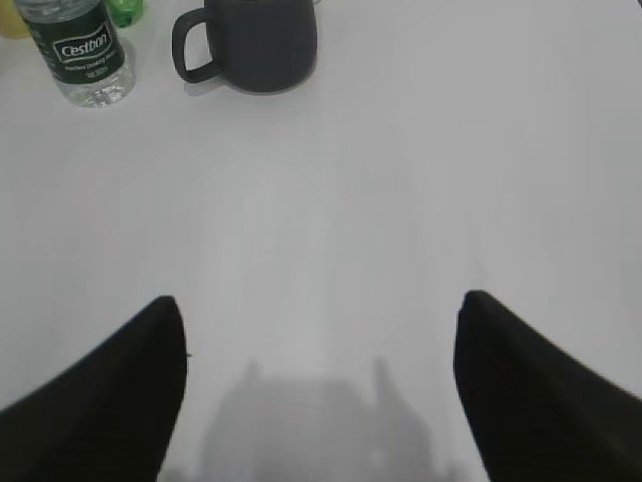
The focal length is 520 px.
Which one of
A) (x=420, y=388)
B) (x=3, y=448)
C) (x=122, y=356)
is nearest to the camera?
(x=3, y=448)

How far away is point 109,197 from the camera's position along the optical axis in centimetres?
36.9

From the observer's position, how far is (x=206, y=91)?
1.401 ft

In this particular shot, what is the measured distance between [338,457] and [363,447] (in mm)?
14

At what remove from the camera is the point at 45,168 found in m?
0.387

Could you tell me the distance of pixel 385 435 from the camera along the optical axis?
27.4 cm

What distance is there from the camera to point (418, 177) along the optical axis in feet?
1.200

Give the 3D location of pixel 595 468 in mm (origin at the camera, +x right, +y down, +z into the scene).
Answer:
(33, 28, 65)

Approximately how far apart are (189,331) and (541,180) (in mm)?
252

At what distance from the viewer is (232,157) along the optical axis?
1.262 feet

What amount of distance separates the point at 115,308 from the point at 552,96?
350 mm

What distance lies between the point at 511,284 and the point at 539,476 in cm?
25.0

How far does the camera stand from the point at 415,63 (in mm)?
434

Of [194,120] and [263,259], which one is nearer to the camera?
[263,259]

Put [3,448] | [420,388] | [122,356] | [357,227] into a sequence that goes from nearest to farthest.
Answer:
[3,448], [122,356], [420,388], [357,227]

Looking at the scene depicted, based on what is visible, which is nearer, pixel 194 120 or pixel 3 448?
pixel 3 448

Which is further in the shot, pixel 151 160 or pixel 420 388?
pixel 151 160

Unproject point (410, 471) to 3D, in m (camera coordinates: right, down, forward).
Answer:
(0.044, 0.114, 0.264)

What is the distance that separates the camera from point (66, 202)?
0.368 meters

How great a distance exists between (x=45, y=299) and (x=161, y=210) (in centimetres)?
8.9

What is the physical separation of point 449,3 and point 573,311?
314mm

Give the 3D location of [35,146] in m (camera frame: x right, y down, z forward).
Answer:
(-0.215, -0.071, 0.400)

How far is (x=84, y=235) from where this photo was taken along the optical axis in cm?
35.2
